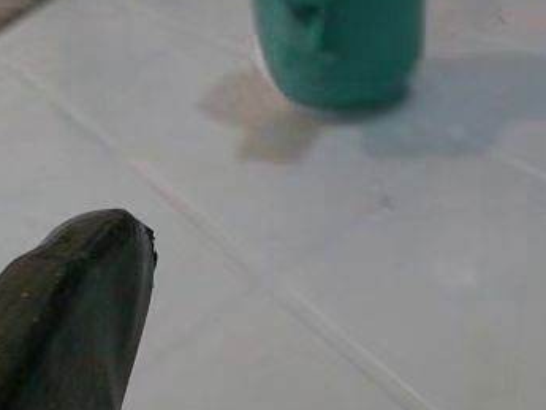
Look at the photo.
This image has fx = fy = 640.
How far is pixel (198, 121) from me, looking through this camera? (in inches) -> around 12.2 in
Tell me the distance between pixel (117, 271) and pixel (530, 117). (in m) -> around 0.234 m
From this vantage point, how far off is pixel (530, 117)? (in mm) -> around 274 mm
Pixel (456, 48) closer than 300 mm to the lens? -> nope
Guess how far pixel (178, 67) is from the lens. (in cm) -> around 38.1 cm
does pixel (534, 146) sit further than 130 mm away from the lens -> yep
